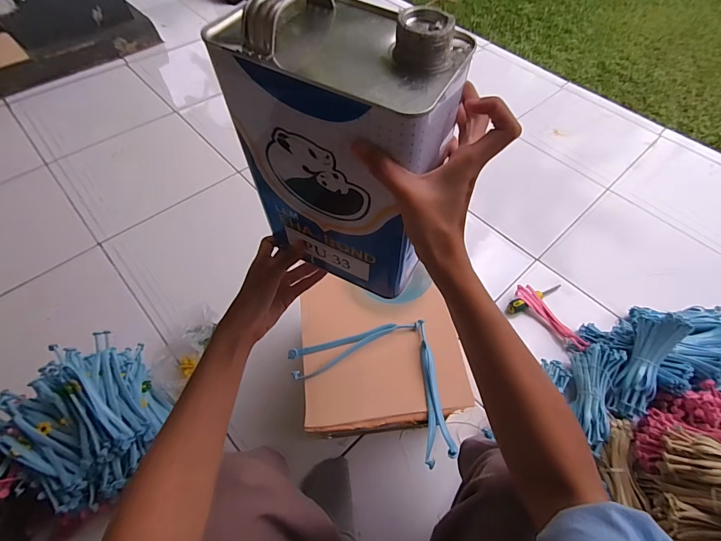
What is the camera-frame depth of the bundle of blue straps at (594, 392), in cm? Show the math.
Edge pixels: (617, 349), (593, 452)
Real size parallel to the image plane ~ 20.5 cm
Size in the image = sqrt((617 - 593)**2 + (452 - 349)**2) = 106 px
Focal length ~ 370 px
Depth = focal length * real size / size in the image = 370 * 20.5 / 106 = 71.6 cm
